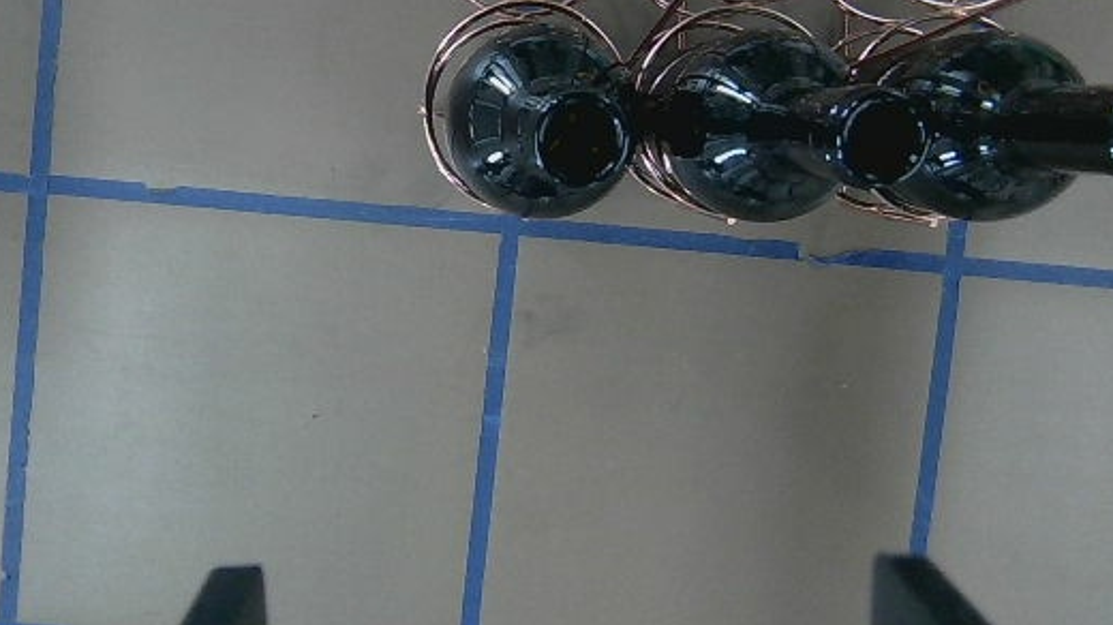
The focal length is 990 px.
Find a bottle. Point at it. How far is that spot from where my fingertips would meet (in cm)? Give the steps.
Where the fingertips would meet: pixel (563, 581), depth ≈ 16.0 cm
Bottle: pixel (756, 120), depth ≈ 33.4 cm
Ahead = object depth − fingertip depth = 33.4 − 16.0 = 17.4 cm
Right of the fingertips ≈ 7.7 cm
Down from the fingertips ≈ -9.0 cm
Total distance = √(ahead² + right² + down²) = √(17.4² + 7.7² + (-9.0)²) = 21.0 cm
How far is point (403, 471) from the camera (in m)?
0.524
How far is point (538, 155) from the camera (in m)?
0.265
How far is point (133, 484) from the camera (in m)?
0.520
